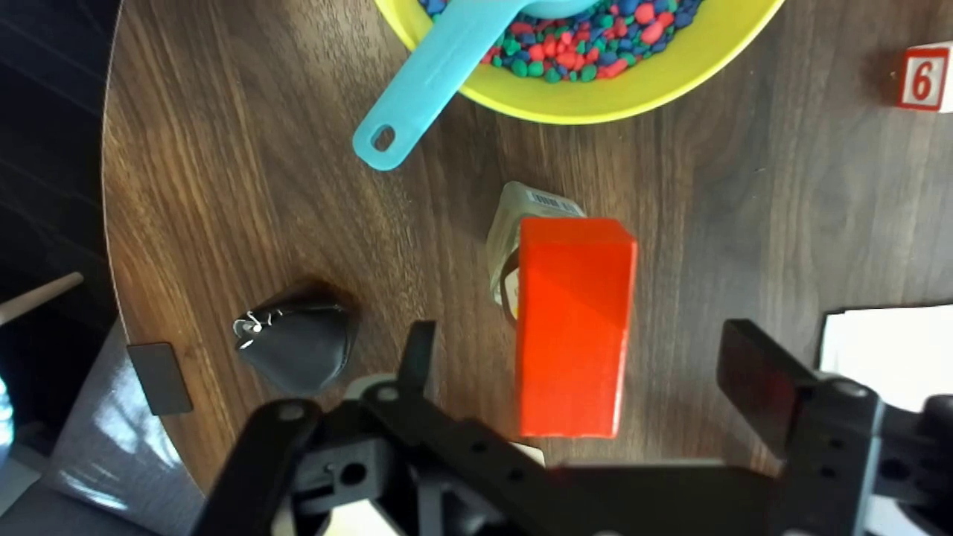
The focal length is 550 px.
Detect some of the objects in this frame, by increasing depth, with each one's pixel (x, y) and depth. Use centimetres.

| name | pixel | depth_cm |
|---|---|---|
| red box | [577, 275] | 14.2 |
| light blue scoop | [456, 45] | 20.1 |
| yellow bowl | [721, 30] | 21.7 |
| colorful pebble | [610, 38] | 23.5 |
| clear plastic bottle | [518, 201] | 26.2 |
| black leather pouch | [301, 339] | 28.2 |
| white paper | [904, 355] | 34.5 |
| wooden stick | [10, 310] | 128.9 |

